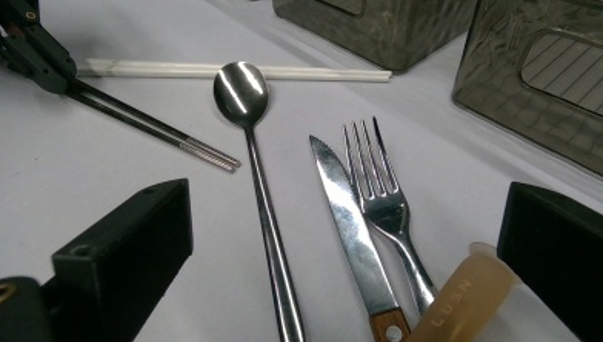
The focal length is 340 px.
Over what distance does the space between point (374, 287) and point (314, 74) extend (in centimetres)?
15.7

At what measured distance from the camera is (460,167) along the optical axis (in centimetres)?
17.7

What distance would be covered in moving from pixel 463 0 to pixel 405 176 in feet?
0.487

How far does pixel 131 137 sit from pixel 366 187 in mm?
154

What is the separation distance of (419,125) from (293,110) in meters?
0.081

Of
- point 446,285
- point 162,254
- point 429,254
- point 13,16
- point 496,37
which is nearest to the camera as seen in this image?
point 162,254

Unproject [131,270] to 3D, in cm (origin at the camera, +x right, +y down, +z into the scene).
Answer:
(-3.3, 1.9, 6.6)

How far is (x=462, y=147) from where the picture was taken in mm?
186

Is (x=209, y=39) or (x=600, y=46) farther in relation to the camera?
(x=209, y=39)

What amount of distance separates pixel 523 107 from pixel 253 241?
0.160m

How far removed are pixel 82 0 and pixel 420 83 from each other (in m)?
0.386

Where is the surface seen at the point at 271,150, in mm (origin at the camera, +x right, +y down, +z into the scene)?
(-18, -12, 199)

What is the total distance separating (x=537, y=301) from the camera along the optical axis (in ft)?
0.428

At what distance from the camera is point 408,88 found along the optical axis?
224 millimetres

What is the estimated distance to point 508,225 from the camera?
8.5 centimetres

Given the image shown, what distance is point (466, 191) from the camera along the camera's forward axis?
0.167 m

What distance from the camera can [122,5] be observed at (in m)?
0.360

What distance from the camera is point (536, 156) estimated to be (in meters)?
0.177

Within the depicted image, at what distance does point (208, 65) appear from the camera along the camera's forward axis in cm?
26.2

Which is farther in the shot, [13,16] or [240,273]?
[13,16]

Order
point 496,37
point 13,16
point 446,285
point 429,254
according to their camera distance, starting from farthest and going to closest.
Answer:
point 13,16
point 496,37
point 429,254
point 446,285

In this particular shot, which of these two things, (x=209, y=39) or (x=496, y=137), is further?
(x=209, y=39)

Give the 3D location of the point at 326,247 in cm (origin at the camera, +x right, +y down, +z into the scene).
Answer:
(1.2, 3.5, 15.6)
